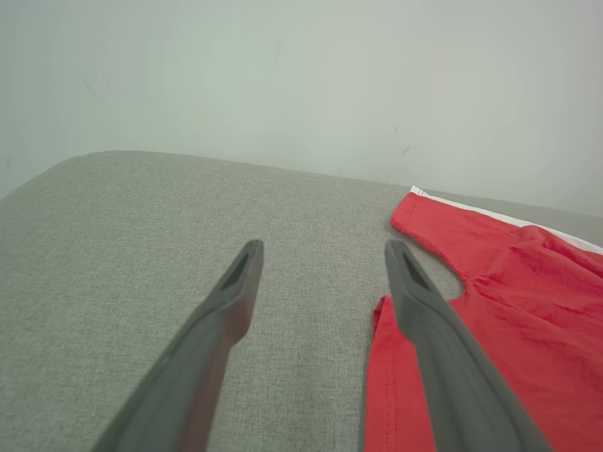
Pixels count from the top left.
Input: Relative to the camera, is the surface at <222, 293> nearer than the surface at <512, 181>? Reply YES or NO.
Output: YES
Input: Given 10cm, is the surface at <111, 208> nearer the camera than that? Reply YES or NO.
Output: NO
Input: In this picture, how far from the camera is the surface at <537, 346>?
Output: It's about 20.7cm away.
Input: depth of the surface at <496, 247>
Output: I'd say 28.6cm.
Input: Can you tell how much farther the camera is from the surface at <407, 131> than from the surface at <196, 365>?
Output: It's 48.0cm farther away.
